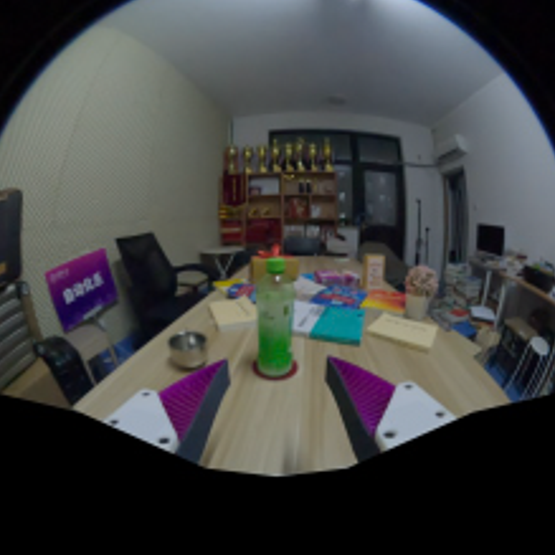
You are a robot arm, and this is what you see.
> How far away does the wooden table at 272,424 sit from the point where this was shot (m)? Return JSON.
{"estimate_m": 0.279}
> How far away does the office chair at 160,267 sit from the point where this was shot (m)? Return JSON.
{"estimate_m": 1.529}
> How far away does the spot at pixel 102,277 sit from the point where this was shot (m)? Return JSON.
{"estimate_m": 1.231}
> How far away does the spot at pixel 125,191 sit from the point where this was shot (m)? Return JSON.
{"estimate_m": 1.405}
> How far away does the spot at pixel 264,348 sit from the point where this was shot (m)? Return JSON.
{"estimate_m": 0.374}
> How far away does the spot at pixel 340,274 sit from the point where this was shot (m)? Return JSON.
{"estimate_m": 1.007}
